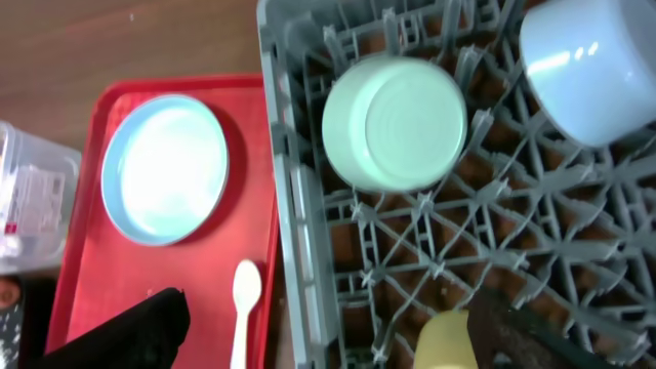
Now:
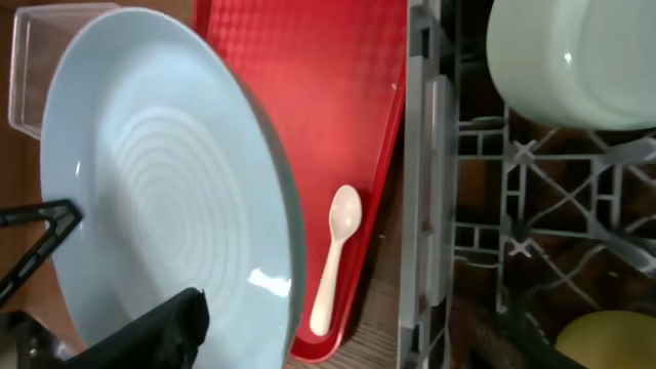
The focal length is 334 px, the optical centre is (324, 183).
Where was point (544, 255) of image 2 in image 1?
[397, 285]
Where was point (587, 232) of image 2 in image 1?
[419, 261]
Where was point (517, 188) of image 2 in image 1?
[370, 239]
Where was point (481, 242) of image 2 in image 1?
[355, 287]
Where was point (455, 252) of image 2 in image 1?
[338, 300]
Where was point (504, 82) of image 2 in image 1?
[339, 168]
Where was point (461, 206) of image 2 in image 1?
[337, 262]
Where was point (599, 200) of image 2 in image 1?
[421, 239]
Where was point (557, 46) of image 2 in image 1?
[356, 146]
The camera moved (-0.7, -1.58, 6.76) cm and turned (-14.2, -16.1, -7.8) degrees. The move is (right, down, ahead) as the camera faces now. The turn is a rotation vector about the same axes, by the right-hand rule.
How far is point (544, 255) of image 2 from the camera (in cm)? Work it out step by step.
In image 1: (397, 285)
Lens distortion: small
With the camera's turn undone = (397, 285) rotated by (14.2, 16.1, 7.8) degrees = (488, 221)
Shift in x = 488 - 544 = -56 px
Pixels from centre = 488 - 324 = 164 px
Depth = (focal length * move right - pixels from centre * move ahead) / shift = (334 * (-0.7) - 164 * 6.76) / (-56) = (-233.8 - 1108.64) / (-56) = -1342.44 / (-56) = 24.0 cm
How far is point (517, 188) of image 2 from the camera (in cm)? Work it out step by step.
In image 1: (370, 239)
Lens distortion: small
With the camera's turn undone = (370, 239) rotated by (14.2, 16.1, 7.8) degrees = (468, 169)
Shift in x = 468 - 517 = -49 px
Pixels from centre = 468 - 324 = 144 px
Depth = (focal length * move right - pixels from centre * move ahead) / shift = (334 * (-0.7) - 144 * 6.76) / (-49) = (-233.8 - 973.44) / (-49) = -1207.24 / (-49) = 24.6 cm
